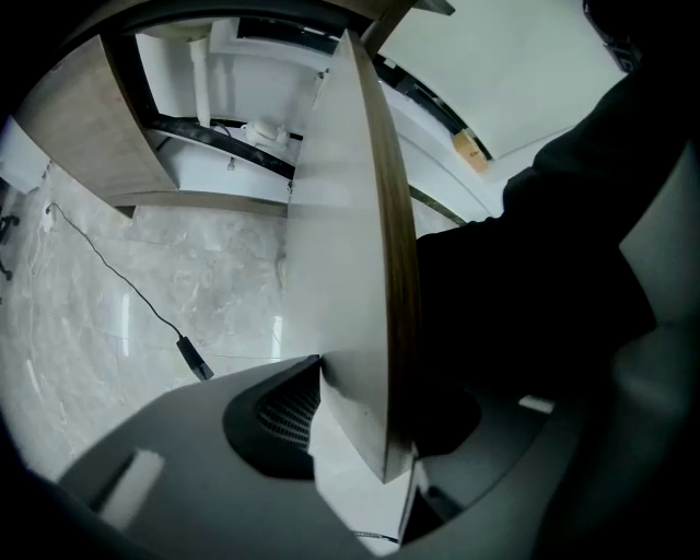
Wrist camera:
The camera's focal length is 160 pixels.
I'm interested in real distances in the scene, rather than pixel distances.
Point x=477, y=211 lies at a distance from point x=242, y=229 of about 148.2 centimeters.
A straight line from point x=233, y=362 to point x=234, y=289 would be 27.2 centimeters long.
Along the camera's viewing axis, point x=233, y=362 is 49.6 centimeters out.
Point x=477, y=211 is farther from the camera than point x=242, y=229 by 42.9 centimeters.
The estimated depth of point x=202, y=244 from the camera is 50.8 centimeters.
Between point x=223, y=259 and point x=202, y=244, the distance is 11.0 centimeters.
